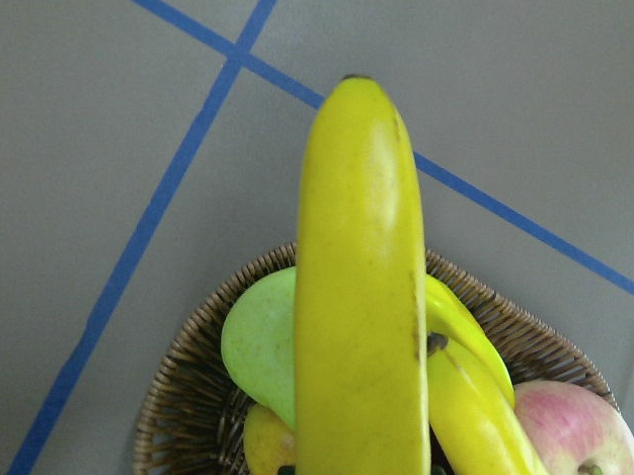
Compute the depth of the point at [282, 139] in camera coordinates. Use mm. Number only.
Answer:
300
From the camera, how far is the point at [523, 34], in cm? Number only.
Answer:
36.7
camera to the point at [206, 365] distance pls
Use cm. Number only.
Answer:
24.9
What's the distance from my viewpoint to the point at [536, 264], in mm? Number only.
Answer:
349
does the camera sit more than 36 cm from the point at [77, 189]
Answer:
No.
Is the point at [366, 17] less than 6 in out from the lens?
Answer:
No.
